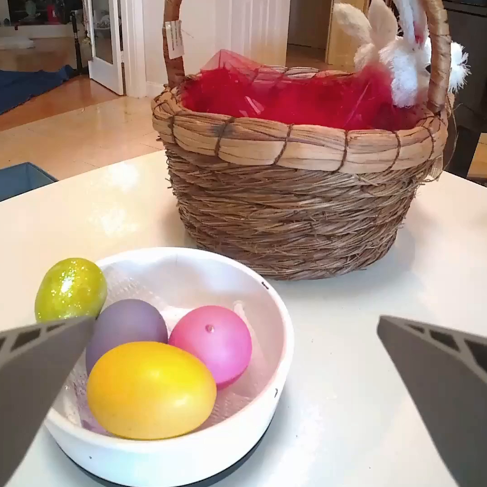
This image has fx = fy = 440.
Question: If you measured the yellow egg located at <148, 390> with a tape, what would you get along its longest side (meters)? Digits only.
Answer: 0.054

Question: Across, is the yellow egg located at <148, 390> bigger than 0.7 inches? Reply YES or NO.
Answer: YES

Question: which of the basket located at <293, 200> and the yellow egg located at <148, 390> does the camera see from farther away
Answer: basket

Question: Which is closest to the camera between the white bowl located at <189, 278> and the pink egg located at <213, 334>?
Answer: pink egg

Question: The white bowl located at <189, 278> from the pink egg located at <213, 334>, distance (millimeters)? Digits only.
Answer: 83

